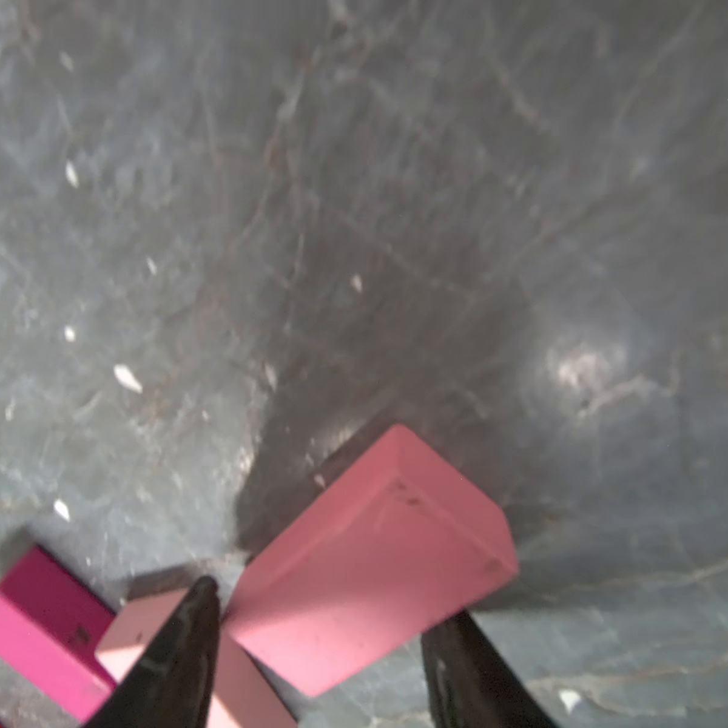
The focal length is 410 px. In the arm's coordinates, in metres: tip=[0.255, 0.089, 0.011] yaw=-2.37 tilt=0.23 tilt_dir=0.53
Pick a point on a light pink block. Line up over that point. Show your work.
Light pink block: pixel (370, 562)
Spot straight below the gripper: (328, 597)
Gap right in the image ≈ 0.010 m
Gap up in the image ≈ 0.023 m
Image right, in the arm's axes = (cos(yaw), sin(yaw)) = (cos(-2.37), sin(-2.37)) = (-0.717, -0.697)
Image up, in the arm's axes = (-sin(yaw), cos(yaw)) = (0.697, -0.717)
Move = gap right × image right + gap up × image up = 0.010 × (-0.717, -0.697) + 0.023 × (0.697, -0.717) = (0.009, -0.023) m
Target = tip + move = (0.255, 0.089) + (0.009, -0.023) = (0.264, 0.066) m
Length of the move = √(0.009² + (-0.023)²) = 0.025 m
Lined up before moving (within 0.02 m)? 0.025 ≥ 0.02, so no
